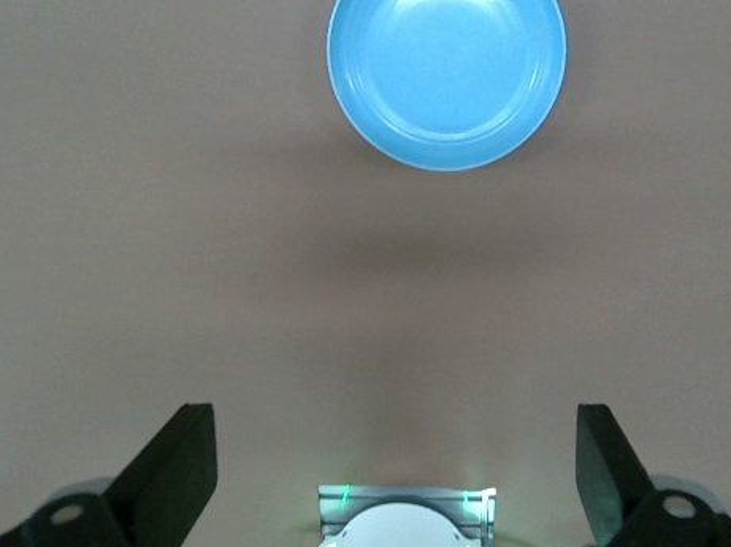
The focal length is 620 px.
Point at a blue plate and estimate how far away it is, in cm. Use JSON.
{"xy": [447, 30], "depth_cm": 51.7}
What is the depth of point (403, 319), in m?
0.605
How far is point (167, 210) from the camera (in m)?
0.574
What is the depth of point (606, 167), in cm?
55.7
